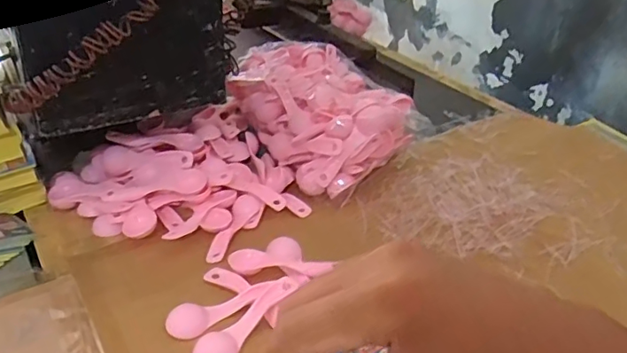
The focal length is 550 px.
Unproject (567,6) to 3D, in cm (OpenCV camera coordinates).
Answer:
(57.8, -38.6, 125.5)

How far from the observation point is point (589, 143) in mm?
794

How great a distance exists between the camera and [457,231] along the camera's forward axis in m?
0.60

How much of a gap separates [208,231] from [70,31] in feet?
0.78

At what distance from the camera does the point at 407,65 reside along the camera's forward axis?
1053 mm

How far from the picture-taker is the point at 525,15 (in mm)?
1361

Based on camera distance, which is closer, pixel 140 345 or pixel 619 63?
pixel 140 345

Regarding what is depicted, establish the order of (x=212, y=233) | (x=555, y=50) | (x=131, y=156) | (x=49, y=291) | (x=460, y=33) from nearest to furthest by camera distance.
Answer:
(x=49, y=291), (x=212, y=233), (x=131, y=156), (x=555, y=50), (x=460, y=33)

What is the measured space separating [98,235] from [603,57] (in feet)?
3.72

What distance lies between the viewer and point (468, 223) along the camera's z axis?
0.61 meters

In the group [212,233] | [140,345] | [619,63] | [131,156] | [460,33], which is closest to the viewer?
[140,345]

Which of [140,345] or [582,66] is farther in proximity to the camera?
[582,66]

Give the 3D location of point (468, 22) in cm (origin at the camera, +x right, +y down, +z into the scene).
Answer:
(43.1, -42.6, 152.6)

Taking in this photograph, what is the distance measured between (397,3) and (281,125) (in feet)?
3.90

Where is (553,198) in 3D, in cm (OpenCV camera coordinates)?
(29.1, 2.6, 66.8)

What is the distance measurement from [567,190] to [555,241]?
0.374 ft

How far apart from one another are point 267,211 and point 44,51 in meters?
0.28

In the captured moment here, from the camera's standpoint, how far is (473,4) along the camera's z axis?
1.50 m

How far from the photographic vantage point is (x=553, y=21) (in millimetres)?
1297

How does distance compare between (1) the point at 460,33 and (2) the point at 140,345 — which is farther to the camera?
(1) the point at 460,33

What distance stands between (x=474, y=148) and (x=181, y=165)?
0.39 metres

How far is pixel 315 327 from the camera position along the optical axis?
0.22 m

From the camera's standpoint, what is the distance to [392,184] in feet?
2.23
